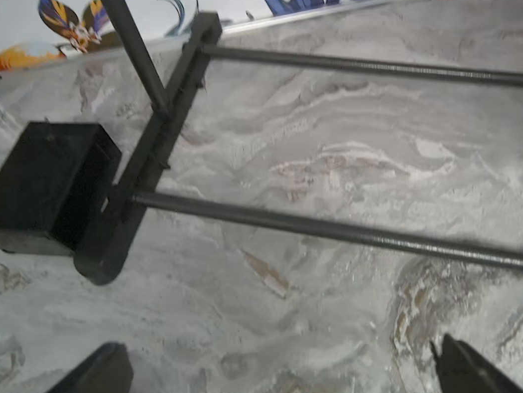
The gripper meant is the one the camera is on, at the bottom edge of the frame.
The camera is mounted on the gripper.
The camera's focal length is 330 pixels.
How far must I translate sideways so my jaws align with the black block @ [42, 199]? Measure in m. Return JSON. Positive means right. Answer: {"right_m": -0.188}
How far in the gripper's pointing direction does the black block @ [42, 199] lie beyond the fingertips? Measure in m. Return JSON. Answer: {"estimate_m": 0.159}
